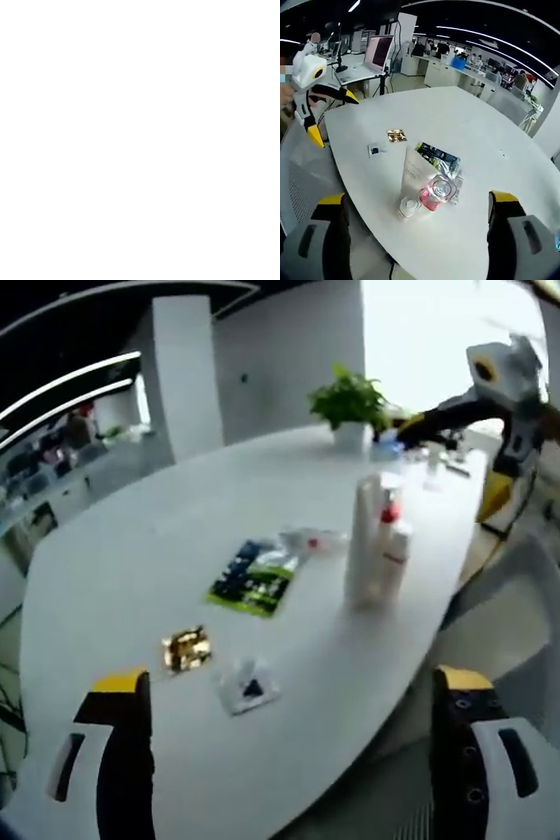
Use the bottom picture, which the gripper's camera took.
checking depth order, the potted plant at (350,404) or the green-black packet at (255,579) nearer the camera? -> green-black packet
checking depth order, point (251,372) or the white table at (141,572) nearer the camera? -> white table at (141,572)
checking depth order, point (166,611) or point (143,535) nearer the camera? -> point (166,611)
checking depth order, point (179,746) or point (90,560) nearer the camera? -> point (179,746)
